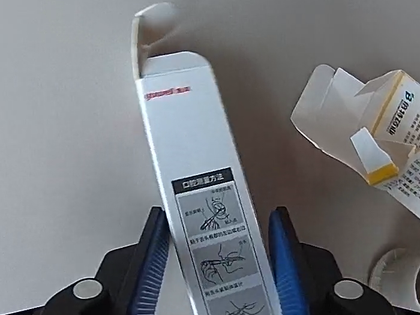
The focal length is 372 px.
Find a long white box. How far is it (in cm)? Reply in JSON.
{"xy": [196, 139], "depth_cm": 11.6}
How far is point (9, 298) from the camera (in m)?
0.107
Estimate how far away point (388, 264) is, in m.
0.140
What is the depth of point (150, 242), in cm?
9.9
